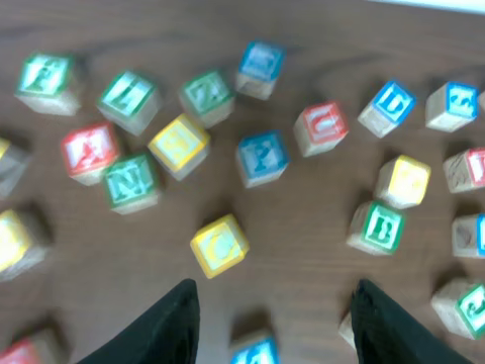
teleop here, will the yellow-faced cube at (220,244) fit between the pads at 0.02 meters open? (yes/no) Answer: no
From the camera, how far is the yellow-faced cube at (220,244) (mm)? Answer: 231
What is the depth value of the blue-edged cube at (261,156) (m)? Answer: 0.25
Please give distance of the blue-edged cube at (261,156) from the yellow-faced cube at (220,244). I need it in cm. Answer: 7
